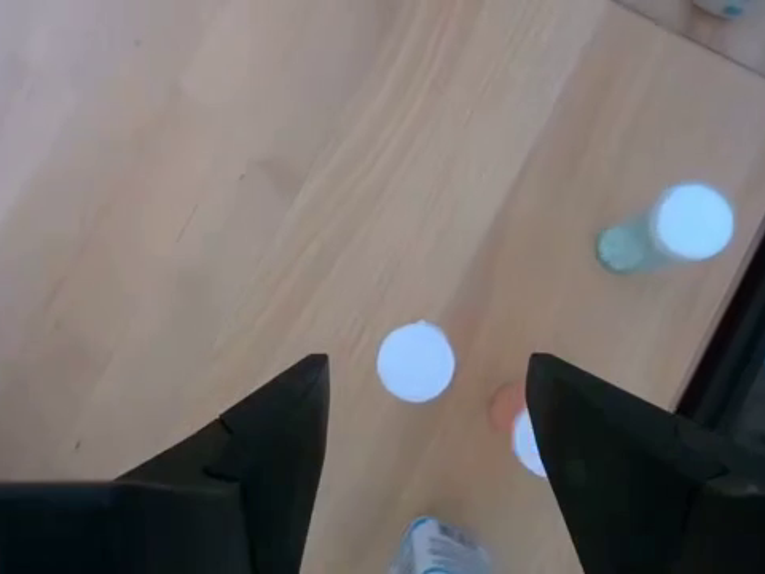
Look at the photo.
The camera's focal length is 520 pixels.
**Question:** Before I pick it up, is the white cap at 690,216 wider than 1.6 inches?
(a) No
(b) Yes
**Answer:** (a)

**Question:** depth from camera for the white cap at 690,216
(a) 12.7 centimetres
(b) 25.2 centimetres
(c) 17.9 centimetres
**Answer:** (c)

